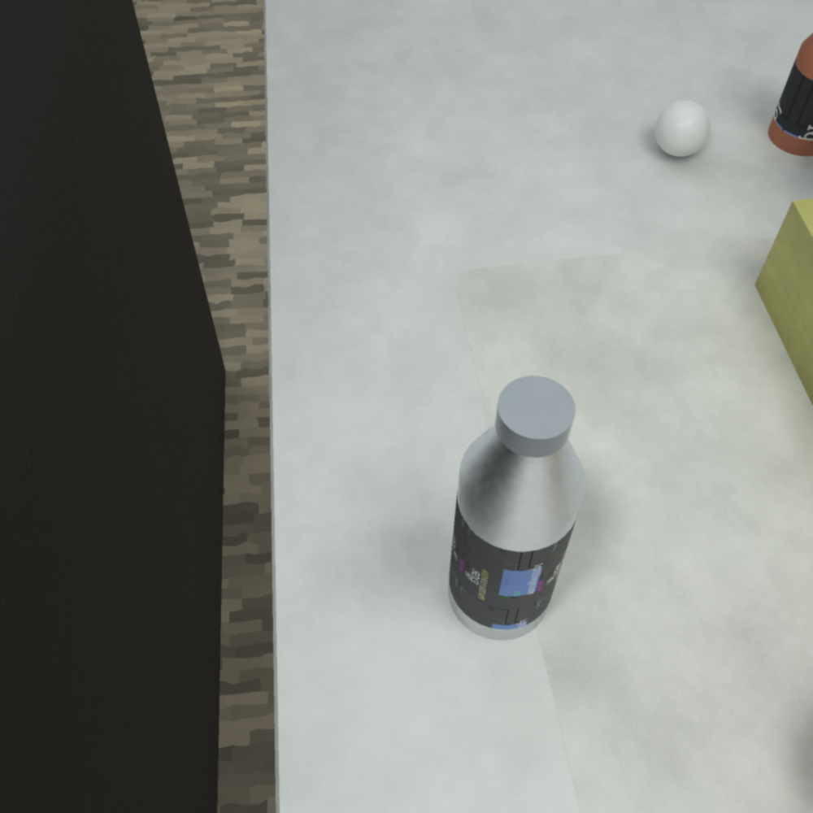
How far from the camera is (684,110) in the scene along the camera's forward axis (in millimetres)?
676

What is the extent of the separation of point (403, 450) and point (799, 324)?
0.844 feet

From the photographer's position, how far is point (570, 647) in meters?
0.483

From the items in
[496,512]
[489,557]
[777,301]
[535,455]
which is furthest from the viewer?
[777,301]

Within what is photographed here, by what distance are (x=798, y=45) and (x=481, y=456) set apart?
0.597 m

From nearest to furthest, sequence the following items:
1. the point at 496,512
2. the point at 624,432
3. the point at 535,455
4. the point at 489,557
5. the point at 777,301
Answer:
the point at 535,455 < the point at 496,512 < the point at 489,557 < the point at 624,432 < the point at 777,301

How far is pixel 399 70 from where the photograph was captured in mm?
766

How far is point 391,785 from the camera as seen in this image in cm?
44.4

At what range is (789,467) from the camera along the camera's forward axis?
547 mm

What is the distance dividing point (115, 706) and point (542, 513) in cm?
43.5

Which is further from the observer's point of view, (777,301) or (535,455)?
(777,301)

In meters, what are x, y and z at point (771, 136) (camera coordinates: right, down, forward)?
(0.279, -0.206, 0.714)

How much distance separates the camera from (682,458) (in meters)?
0.550

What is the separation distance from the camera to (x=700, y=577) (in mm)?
506

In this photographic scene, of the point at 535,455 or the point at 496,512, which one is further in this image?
the point at 496,512

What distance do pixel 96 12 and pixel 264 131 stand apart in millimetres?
996

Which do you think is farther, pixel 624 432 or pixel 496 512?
pixel 624 432

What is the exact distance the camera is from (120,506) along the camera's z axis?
73.7 cm

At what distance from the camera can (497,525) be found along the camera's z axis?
38.9 cm

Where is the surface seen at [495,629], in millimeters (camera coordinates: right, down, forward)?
(45, 113, 474)

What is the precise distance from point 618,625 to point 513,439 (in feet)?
0.595

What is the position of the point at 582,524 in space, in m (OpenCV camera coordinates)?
(0.099, 0.066, 0.525)

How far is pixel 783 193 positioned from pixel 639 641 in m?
0.374
